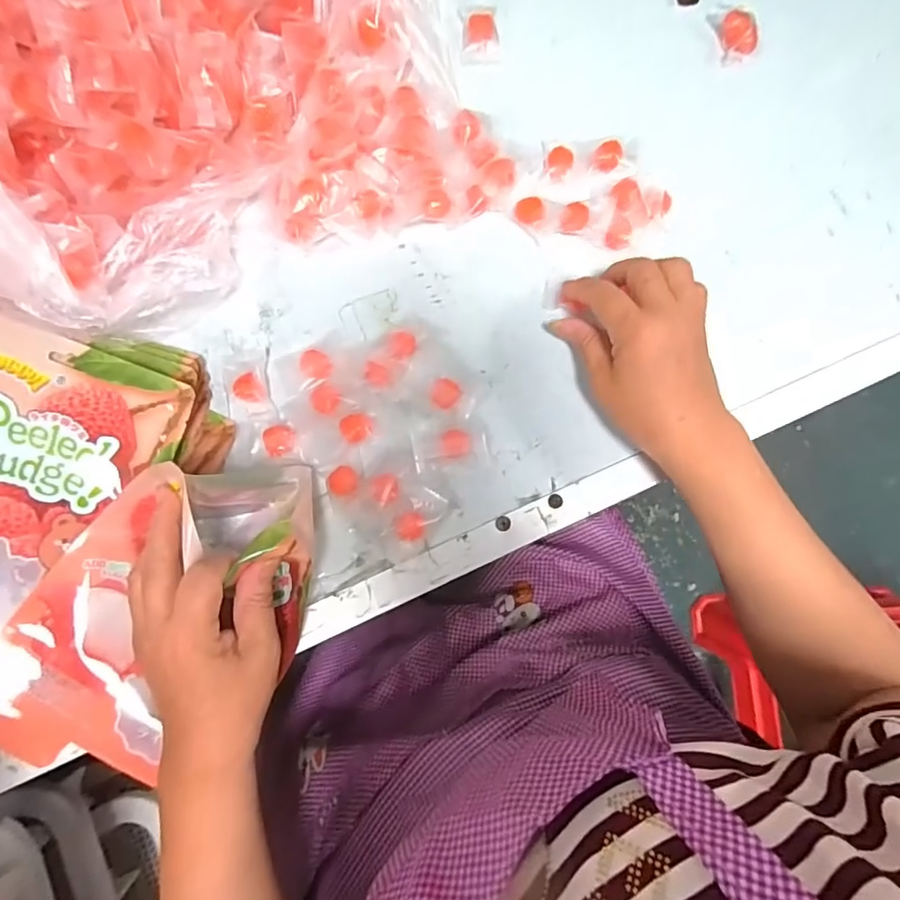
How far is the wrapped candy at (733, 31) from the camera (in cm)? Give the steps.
Edges: (728, 8), (746, 57)
Actual size ≈ 4.1 cm
Apparent size = sqrt((746 - 728)^2 + (57 - 8)^2) = 52 px
Focal length ≈ 520 px
Distance = focal length * actual size / apparent size = 520 * 4.1 / 52 = 41.0 cm
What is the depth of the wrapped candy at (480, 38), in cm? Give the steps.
Edges: (480, 5), (480, 63)
Actual size ≈ 4.4 cm
Apparent size = 63 - 5 = 58 px
Distance = focal length * actual size / apparent size = 520 * 4.4 / 58 = 39.4 cm
